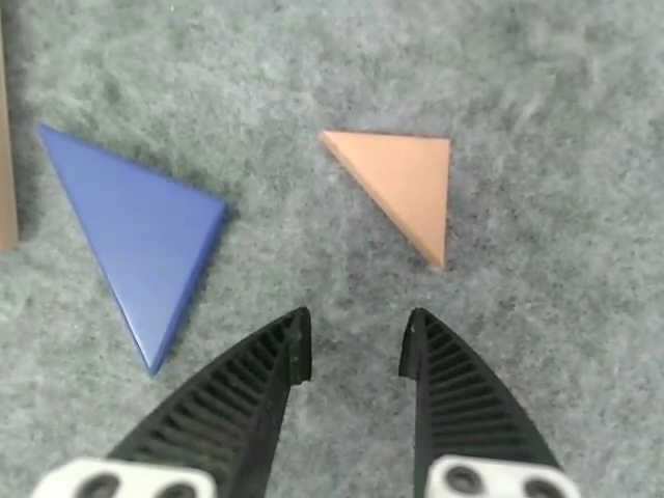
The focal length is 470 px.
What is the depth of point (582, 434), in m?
0.14
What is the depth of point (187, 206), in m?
0.12
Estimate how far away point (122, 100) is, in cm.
12.2
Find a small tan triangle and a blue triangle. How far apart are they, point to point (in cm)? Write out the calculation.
Small tan triangle: at (399, 186), depth ≈ 12.2 cm
Blue triangle: at (141, 233), depth ≈ 11.5 cm
Gap in the image plane ≈ 6.5 cm
Depth gap = 12.2 − 11.5 = 0.7 cm
Straight-line distance = √(gap in the image plane² + depth gap²) = √(6.5² + 0.7²) = 6.5 cm
